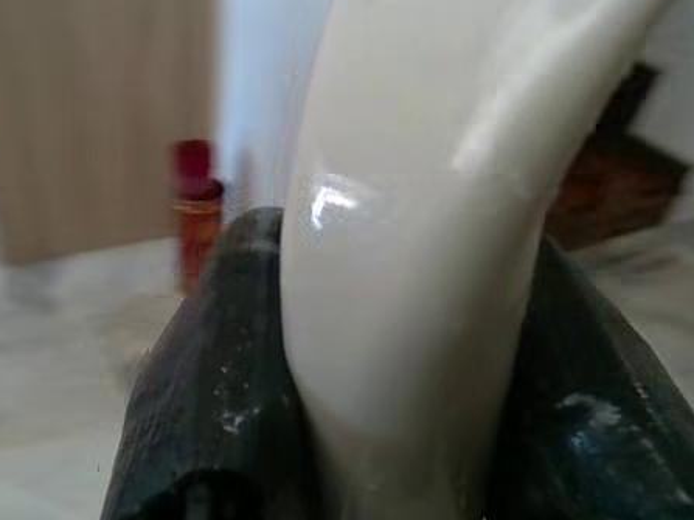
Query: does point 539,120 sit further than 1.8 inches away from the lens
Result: Yes
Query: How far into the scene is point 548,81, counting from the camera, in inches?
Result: About 3.2 inches
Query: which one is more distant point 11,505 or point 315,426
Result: Point 11,505
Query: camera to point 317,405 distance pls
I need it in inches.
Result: About 2.5 inches
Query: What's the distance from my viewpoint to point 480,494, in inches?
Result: About 2.8 inches
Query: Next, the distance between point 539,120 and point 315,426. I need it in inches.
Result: About 1.9 inches
